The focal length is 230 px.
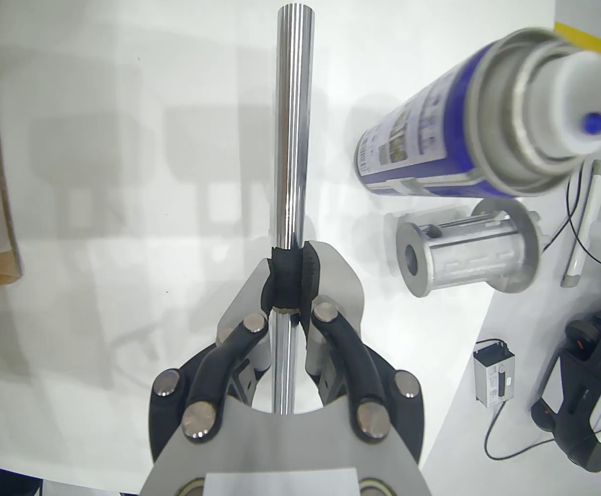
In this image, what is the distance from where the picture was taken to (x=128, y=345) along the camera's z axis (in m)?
0.180

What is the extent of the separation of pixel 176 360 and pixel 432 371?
216 mm

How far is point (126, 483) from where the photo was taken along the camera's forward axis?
0.215 metres

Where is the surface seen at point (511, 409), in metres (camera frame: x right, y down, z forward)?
(0.933, 0.718, 0.973)

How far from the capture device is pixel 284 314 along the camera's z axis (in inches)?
4.59

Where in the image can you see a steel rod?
[294,114]

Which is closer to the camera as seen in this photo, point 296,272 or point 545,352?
point 296,272

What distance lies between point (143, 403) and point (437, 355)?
255 mm

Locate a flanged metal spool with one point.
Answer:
[469,255]

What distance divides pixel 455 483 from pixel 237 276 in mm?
1639

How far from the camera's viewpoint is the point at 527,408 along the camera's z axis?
98.3 centimetres

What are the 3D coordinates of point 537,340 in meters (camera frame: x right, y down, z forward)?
(0.956, 0.378, 0.896)

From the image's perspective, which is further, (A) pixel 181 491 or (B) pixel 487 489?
(B) pixel 487 489

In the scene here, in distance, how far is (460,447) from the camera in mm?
994

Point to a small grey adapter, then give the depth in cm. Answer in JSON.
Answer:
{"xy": [493, 378], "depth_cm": 84.4}

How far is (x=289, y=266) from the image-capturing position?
0.368 ft

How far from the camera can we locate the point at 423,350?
19.7 cm

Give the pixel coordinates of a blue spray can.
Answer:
[430,138]

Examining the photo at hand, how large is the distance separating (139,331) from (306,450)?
176mm

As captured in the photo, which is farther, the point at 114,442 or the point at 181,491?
the point at 114,442

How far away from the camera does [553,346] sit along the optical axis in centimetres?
91.2
